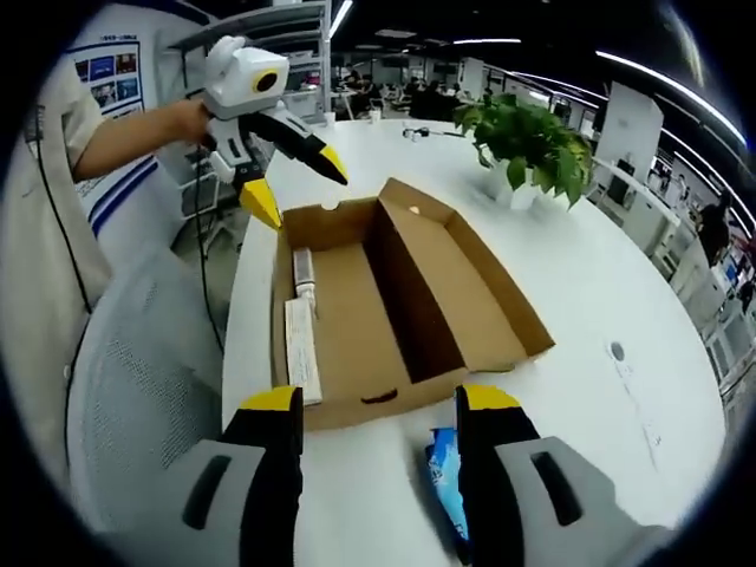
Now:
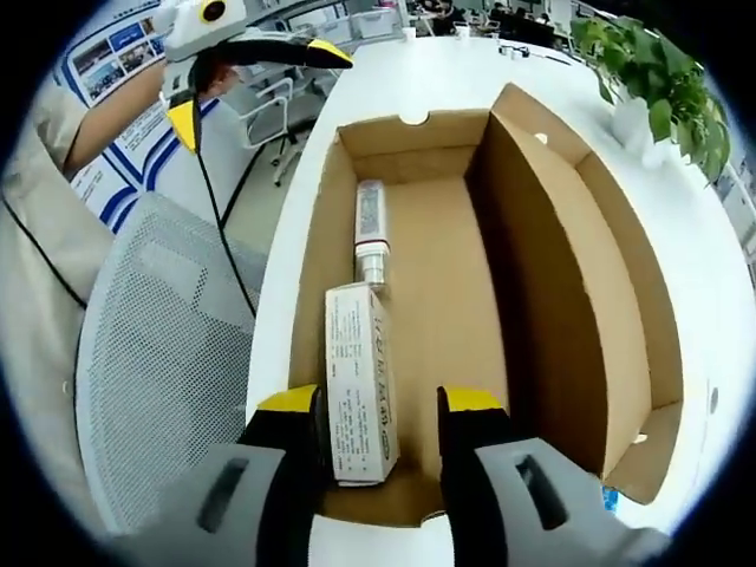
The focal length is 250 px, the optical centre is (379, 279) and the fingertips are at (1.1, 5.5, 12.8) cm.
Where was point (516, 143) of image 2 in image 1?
[391, 218]
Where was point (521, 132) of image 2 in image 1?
[398, 210]
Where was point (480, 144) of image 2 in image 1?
[372, 220]
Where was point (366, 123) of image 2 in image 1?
[300, 209]
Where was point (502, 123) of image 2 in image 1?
[385, 206]
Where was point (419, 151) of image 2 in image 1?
[333, 227]
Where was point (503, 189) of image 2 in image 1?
[386, 247]
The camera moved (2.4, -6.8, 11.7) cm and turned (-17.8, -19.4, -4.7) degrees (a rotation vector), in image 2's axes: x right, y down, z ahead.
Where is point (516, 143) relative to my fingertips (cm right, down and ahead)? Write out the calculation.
Match in image 1: (391, 218)
Lens distortion: too large to triangulate
Depth ≈ 15.1 cm
Right of the camera ≈ 10.7 cm
Down from the camera ≈ -10.5 cm
Offset = (right, down, depth) − fingertips = (10.7, -10.5, 15.1) − (1.1, 5.5, 12.8) = (9.6, -16.0, 2.3) cm
If I closed now, would that point be between the fingertips? no
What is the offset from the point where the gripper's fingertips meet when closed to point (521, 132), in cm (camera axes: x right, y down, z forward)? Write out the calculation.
Match in image 1: (398, 210)
Lens distortion: too large to triangulate
Depth ≈ 17.7 cm
Right of the camera ≈ 13.4 cm
Down from the camera ≈ -13.8 cm
Offset = (right, down, depth) − fingertips = (13.4, -13.8, 17.7) − (1.1, 5.5, 12.8) = (12.3, -19.3, 4.9) cm
If I closed now, would that point be between the fingertips? no
